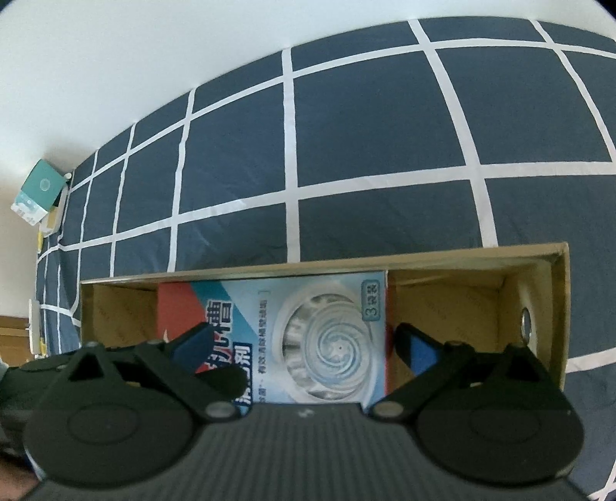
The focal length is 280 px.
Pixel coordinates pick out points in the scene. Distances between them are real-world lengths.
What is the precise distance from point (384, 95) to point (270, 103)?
12.4cm

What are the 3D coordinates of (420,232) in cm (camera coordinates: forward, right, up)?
(19.7, 8.5, 1.8)

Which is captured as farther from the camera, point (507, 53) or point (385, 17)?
point (385, 17)

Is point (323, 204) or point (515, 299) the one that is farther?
point (323, 204)

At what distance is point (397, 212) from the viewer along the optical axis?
0.206m

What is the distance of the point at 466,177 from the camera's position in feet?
0.610

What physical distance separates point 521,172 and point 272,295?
0.663 ft

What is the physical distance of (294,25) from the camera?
25.0 cm

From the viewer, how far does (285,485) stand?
1.38 inches

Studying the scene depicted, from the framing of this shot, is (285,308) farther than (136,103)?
No

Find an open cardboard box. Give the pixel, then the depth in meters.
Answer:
[423, 256], 0.093 meters

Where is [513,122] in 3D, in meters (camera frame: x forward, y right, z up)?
(0.170, 0.173, 0.112)

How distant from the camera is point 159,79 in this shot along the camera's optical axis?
318 mm

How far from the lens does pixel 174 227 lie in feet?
1.016

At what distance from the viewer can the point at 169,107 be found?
36.7 centimetres

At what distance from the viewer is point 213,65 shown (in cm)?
30.8

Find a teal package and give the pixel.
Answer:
[40, 185]

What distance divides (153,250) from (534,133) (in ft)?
1.376

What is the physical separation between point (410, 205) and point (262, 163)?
0.146 meters
